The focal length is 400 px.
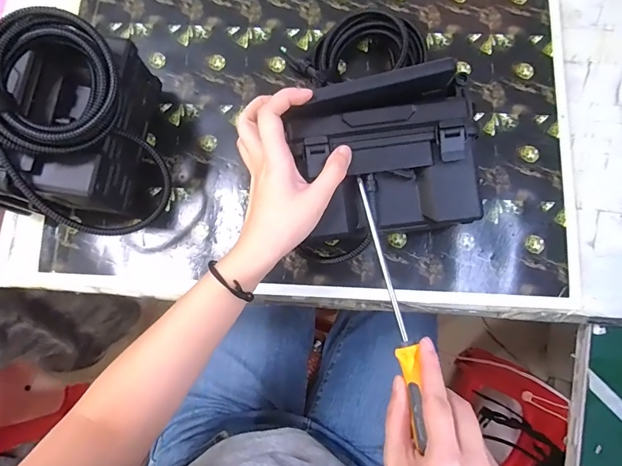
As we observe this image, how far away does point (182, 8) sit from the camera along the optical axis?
49.0 cm

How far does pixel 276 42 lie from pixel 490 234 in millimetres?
336

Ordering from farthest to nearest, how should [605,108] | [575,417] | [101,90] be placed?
[605,108], [575,417], [101,90]

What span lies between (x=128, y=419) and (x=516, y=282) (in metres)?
0.393

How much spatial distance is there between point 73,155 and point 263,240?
0.195m

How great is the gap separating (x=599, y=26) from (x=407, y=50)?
25.8 cm

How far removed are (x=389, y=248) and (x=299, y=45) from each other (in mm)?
269

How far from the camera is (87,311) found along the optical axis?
73.1 centimetres

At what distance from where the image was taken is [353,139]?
34.1cm

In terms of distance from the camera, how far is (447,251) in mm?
430

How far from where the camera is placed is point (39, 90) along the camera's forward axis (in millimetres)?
365

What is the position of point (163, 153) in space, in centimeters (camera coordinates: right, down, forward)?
(-17.2, -9.3, 46.3)

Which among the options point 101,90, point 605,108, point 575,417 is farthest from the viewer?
point 605,108

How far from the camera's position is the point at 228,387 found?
1.766 feet

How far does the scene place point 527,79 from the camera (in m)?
0.463

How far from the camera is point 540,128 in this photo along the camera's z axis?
0.451 meters

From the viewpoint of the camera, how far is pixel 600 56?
46.7 cm

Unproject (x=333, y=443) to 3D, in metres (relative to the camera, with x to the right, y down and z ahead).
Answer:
(0.029, 0.274, 0.517)

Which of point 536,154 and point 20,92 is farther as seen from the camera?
point 536,154

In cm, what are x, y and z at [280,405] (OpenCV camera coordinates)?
(-4.2, 24.0, 55.1)

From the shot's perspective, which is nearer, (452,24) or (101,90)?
(101,90)

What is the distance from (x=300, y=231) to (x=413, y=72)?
0.540 feet

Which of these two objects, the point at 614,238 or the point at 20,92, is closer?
the point at 20,92
